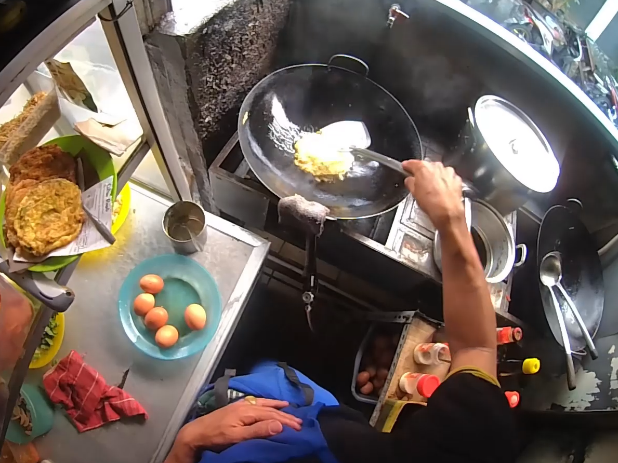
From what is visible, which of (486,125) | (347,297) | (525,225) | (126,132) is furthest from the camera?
(347,297)

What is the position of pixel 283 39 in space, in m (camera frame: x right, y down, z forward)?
(-0.063, -0.601, 0.868)

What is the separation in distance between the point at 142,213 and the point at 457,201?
650mm

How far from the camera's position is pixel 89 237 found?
338 mm

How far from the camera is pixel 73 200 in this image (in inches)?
13.96

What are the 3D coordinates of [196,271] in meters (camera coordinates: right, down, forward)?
(-0.235, 0.086, 0.637)

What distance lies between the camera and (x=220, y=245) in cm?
69.4

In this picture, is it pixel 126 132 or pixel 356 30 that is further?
pixel 356 30

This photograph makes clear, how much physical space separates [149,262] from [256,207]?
316 millimetres

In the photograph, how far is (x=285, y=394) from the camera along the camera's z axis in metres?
0.509

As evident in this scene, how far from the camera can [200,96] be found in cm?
62.1

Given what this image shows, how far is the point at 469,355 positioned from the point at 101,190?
54.1 cm

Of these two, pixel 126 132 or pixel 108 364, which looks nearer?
pixel 126 132

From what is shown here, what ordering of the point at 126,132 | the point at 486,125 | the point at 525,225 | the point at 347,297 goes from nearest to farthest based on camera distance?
the point at 126,132 → the point at 486,125 → the point at 525,225 → the point at 347,297

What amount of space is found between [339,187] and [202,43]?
485 mm

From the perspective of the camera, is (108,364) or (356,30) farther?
(356,30)

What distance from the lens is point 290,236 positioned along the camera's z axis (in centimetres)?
92.8

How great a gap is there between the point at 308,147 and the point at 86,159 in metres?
0.596

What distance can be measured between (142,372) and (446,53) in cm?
108.2

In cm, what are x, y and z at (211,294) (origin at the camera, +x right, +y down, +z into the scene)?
(-19.8, 13.0, 62.7)

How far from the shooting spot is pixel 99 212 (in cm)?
35.2

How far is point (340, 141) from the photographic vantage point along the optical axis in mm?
798

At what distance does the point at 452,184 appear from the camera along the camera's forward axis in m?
0.439
